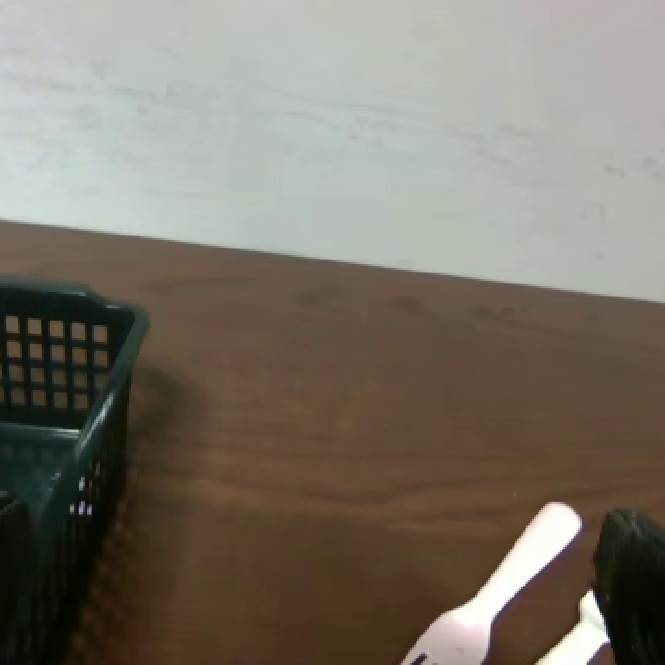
1. To withdraw sideways from the rounded white handle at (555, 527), should the gripper move to the left or to the right? Format: JSON
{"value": "left"}
2. Would a 0.4 m advance of the gripper push its fingertips past the spot where they're even with the rounded white handle? Format: JSON
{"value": true}
